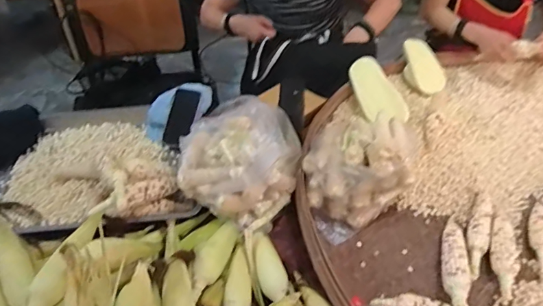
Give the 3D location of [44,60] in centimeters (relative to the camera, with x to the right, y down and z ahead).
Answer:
(-131.0, -53.6, 247.7)

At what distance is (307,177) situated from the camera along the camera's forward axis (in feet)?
3.228

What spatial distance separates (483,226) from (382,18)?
2.429 ft

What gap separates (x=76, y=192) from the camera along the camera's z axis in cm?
103.4

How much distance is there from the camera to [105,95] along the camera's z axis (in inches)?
66.86

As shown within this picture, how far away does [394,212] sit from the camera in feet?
3.327

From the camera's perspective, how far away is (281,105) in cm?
97.8

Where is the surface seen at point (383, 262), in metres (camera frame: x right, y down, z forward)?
(0.242, 0.236, 0.926)

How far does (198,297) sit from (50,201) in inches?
18.22

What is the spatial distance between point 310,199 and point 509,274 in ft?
1.398

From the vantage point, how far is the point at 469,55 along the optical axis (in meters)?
1.387

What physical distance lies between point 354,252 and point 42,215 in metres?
0.692

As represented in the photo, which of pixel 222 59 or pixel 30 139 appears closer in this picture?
pixel 30 139

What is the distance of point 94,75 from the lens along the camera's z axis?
1.656 m

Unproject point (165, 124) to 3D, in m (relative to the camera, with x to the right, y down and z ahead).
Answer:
(-0.290, -0.078, 1.174)

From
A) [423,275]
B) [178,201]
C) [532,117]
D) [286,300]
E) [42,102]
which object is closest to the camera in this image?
[286,300]

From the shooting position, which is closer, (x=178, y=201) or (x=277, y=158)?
(x=277, y=158)

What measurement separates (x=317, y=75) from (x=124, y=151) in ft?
2.050

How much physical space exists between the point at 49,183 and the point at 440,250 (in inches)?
36.69

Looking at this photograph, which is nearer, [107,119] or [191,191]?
[191,191]

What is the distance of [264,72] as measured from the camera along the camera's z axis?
1.311m

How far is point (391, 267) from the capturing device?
917mm

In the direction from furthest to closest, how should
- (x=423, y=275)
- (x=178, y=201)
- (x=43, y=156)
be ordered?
(x=43, y=156) > (x=178, y=201) > (x=423, y=275)
